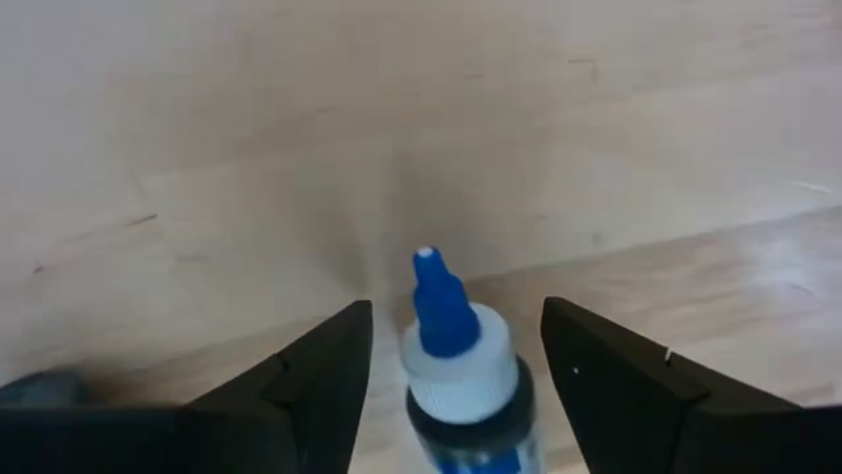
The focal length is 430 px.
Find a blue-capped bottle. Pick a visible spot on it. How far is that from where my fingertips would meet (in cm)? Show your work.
Where the fingertips would meet: at (463, 315), depth ≈ 11.0 cm
Blue-capped bottle: at (471, 390), depth ≈ 8.8 cm
Forward = object depth − fingertip depth = 8.8 − 11.0 = -2.2 cm
Right of the fingertips ≈ 0.0 cm
Down from the fingertips ≈ 1.2 cm
Straight-line distance = √(forward² + right² + down²) = √((-2.2)² + 0.0² + 1.2²) = 2.5 cm
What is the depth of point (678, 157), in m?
0.102
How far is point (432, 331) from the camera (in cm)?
9.0
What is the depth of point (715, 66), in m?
0.091
